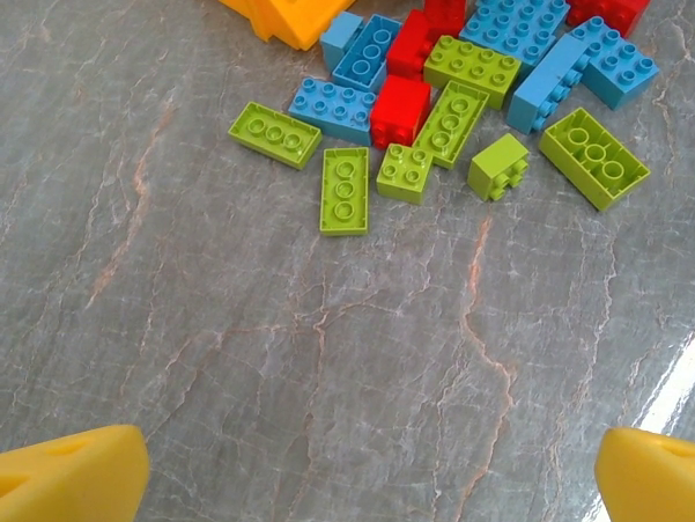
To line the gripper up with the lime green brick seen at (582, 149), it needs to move 13.9cm to the right.
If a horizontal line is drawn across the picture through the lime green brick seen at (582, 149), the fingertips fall below it.
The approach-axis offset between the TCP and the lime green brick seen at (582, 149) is 23.9cm.
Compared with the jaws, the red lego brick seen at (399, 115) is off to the right.
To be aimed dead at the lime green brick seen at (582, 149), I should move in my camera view up.
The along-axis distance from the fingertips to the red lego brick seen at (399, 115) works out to 25.5cm.
